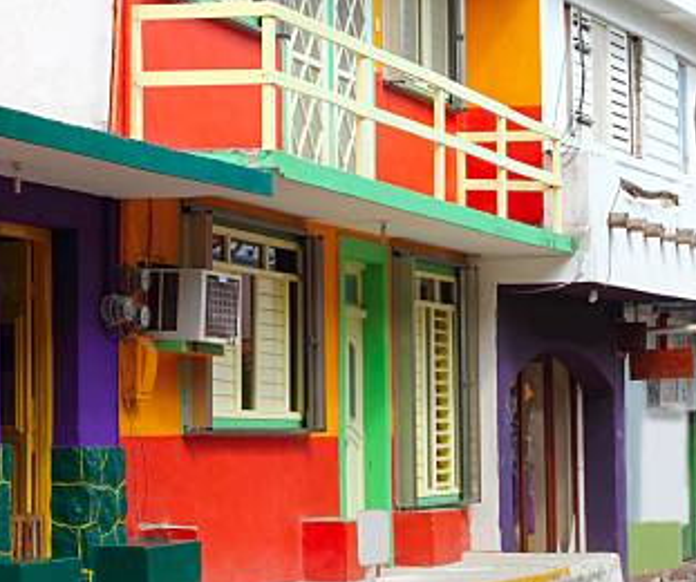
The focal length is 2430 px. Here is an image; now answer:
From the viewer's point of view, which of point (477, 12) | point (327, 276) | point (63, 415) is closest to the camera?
point (63, 415)

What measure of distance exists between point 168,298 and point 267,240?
2.34 metres

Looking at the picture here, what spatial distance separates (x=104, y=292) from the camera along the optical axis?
15911mm

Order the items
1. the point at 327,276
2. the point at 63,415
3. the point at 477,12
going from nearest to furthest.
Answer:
the point at 63,415 < the point at 327,276 < the point at 477,12

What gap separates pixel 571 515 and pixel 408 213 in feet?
30.3

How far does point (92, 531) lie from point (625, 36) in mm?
11935

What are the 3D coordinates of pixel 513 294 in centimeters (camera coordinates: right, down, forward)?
(161, 3, 2360)

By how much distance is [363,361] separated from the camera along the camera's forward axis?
20913 millimetres

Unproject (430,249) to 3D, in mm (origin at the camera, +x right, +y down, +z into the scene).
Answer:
(750, -375, 21984)

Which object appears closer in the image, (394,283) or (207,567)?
(207,567)

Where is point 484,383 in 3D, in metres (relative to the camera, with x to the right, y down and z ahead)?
(1.30, 0.89, 23.16)

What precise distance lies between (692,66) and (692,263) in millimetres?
3402

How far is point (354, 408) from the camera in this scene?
812 inches

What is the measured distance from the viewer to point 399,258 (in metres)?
21.3

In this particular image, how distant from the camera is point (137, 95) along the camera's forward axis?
52.0 feet

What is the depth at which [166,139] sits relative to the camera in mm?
16114

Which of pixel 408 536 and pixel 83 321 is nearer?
pixel 83 321

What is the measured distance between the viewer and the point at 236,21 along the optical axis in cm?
1761

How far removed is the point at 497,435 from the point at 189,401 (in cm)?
680

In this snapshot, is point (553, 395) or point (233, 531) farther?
point (553, 395)

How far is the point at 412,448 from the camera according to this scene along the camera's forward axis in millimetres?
21350

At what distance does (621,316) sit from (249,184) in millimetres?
11938

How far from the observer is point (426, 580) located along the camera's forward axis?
742 inches
